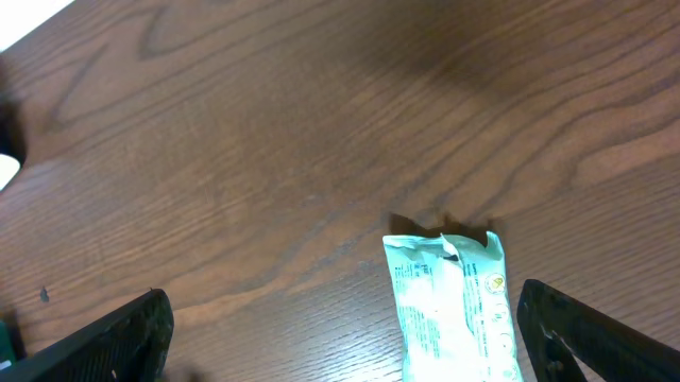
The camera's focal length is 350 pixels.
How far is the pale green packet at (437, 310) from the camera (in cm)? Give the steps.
True size ≈ 6.9 cm
Edges: (398, 316), (508, 301)
Size in the image = √((508 − 398)² + (316 − 301)²) = 111 px
Depth = focal length × true size ÷ size in the image = 350 × 6.9 ÷ 111 = 21.8 cm
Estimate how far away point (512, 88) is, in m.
0.23
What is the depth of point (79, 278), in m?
0.33
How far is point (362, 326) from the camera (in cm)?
25.8
